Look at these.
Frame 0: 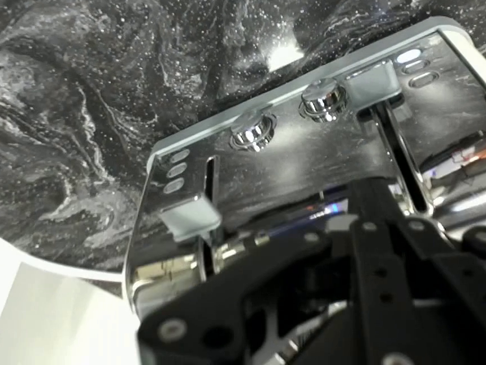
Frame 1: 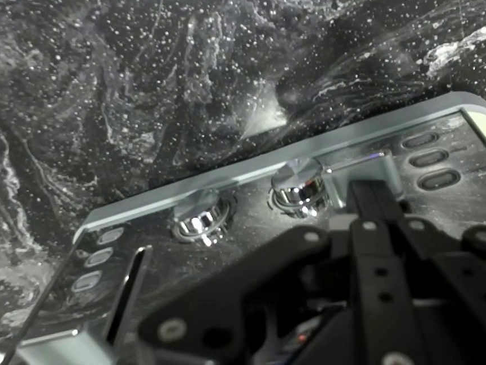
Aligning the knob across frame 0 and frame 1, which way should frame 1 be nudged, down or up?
Up.
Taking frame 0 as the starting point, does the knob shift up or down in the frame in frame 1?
Down.
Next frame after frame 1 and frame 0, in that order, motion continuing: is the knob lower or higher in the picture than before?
Higher.
